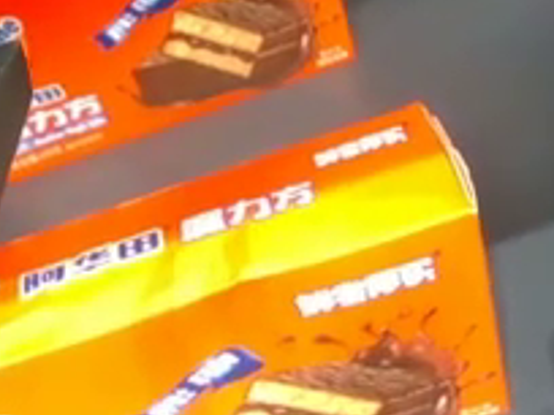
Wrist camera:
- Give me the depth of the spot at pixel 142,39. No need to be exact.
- 36 centimetres
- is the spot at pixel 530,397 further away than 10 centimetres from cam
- yes
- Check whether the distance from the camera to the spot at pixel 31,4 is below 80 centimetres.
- yes
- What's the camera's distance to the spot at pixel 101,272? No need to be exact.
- 21 centimetres
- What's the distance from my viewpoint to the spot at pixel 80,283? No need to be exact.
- 21 centimetres
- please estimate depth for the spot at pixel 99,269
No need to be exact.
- 21 centimetres
